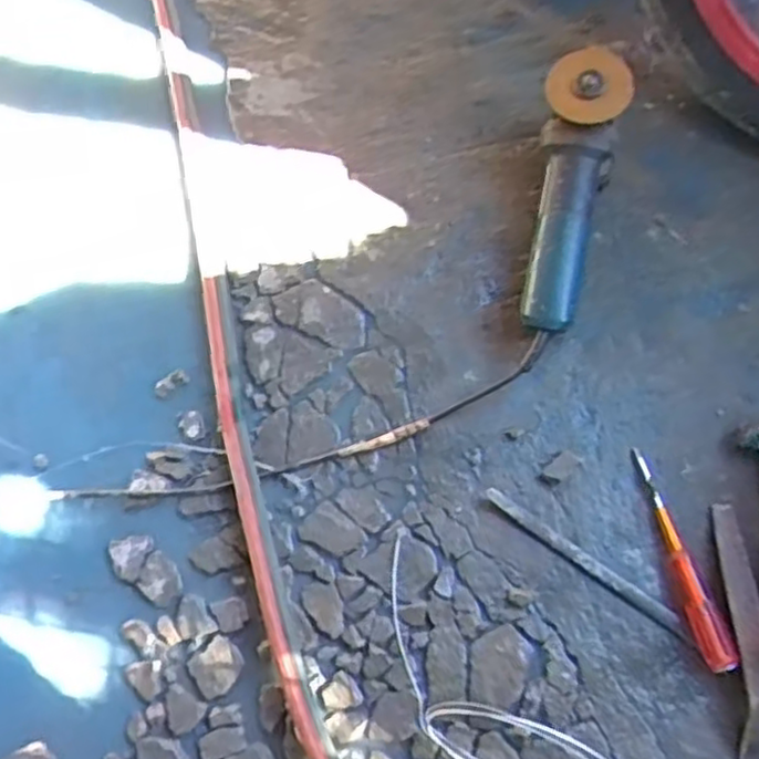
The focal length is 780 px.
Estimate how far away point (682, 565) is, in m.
0.68
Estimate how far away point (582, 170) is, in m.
0.73
